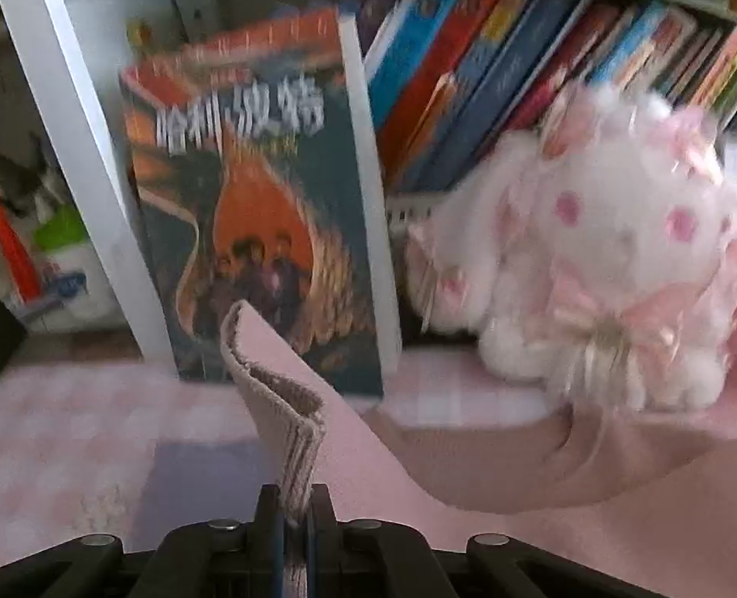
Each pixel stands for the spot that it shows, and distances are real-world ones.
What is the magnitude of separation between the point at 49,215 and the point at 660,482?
2.005 ft

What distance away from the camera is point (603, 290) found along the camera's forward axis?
293 mm

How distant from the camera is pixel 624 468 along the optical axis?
0.889 feet

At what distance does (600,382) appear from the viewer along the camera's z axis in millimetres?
307

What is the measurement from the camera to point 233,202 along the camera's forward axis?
13.56 inches

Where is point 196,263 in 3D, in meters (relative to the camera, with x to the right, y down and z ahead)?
(-0.113, -0.025, 0.371)

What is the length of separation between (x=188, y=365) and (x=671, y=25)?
44.5 centimetres

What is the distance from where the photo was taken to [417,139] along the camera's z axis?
1.308ft

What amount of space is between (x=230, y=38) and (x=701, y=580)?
378mm

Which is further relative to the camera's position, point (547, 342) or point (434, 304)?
point (434, 304)

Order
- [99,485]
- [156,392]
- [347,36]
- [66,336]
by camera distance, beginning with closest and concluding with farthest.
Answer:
[347,36] < [99,485] < [156,392] < [66,336]

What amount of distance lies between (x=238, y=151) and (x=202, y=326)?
0.415ft

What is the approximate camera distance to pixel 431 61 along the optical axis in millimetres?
386

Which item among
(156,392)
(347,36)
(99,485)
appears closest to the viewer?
(347,36)

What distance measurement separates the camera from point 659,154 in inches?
10.21

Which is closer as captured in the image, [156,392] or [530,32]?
[530,32]

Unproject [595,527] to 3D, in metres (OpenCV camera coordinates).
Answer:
(0.113, 0.106, 0.248)

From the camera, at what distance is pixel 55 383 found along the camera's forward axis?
1.439ft

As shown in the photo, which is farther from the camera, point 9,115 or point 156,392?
point 9,115

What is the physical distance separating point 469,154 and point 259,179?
0.536 ft

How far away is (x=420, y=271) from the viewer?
1.215ft

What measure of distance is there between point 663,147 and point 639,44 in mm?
142

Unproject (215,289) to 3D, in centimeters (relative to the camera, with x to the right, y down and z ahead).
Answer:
(-10.0, -0.7, 37.2)
